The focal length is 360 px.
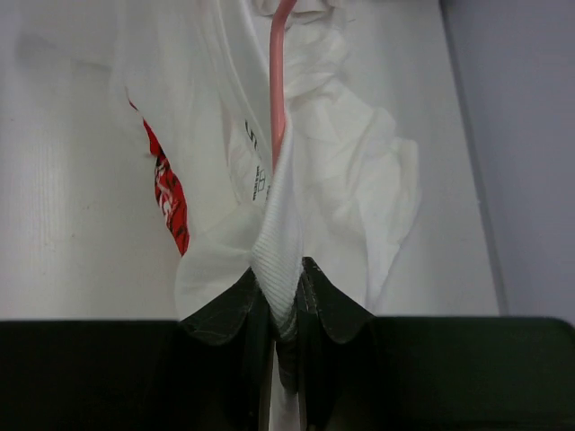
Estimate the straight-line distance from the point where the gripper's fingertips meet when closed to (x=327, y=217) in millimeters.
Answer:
346

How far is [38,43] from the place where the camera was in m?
0.428

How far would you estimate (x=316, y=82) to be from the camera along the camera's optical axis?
1.744ft

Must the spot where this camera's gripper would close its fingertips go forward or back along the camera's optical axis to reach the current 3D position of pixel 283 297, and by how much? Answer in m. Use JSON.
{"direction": "back", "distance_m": 0.046}

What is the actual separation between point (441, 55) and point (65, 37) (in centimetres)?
58.2

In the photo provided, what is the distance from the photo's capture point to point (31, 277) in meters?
0.377

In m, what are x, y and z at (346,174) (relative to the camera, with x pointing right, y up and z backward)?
(0.089, 0.057, -0.510)

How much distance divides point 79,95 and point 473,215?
592 mm

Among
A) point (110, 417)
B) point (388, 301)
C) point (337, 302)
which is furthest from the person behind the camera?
point (388, 301)

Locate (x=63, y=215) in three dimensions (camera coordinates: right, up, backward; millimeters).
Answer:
(-251, -1, -398)

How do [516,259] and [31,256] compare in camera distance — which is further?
[516,259]

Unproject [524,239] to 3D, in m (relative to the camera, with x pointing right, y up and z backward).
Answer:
(0.376, -0.040, -0.549)

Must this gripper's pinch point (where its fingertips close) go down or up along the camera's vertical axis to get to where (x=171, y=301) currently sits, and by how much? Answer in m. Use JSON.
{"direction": "down", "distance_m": 0.081}

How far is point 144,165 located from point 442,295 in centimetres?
45.2

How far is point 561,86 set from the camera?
1.619ft

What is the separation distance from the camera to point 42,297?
37.5cm

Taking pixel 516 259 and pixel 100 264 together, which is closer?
pixel 100 264

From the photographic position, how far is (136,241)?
1.360 feet

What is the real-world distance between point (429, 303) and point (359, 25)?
1.483 feet

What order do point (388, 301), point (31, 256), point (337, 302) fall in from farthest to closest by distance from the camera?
point (388, 301) → point (31, 256) → point (337, 302)

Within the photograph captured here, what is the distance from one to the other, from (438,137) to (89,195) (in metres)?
0.520

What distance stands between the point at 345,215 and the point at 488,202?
10.74 inches

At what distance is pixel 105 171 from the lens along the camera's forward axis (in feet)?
1.379

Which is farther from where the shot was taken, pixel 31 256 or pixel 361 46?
pixel 361 46

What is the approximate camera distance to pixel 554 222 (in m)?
0.505

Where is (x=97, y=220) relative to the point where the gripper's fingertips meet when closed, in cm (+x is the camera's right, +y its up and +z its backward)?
(-21.6, 1.3, -25.8)

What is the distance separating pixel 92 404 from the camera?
0.095 ft
